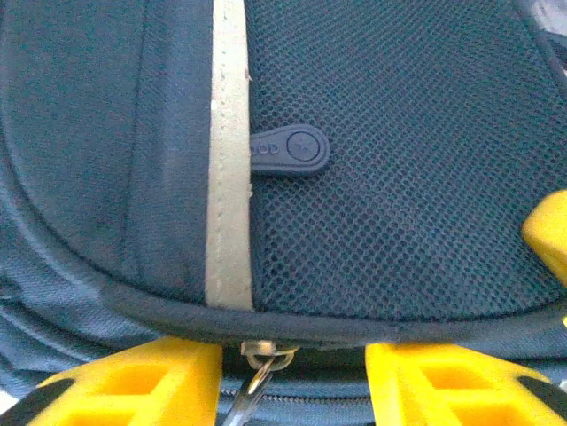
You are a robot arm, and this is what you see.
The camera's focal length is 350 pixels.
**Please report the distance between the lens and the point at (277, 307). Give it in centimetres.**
8.4 cm.

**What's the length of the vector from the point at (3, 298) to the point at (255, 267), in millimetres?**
69 mm.

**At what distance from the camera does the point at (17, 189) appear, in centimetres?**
8.1 cm.

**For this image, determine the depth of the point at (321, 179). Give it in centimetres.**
9.7 cm.

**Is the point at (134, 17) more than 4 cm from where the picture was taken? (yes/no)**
Yes.

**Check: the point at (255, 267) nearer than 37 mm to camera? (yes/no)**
No.

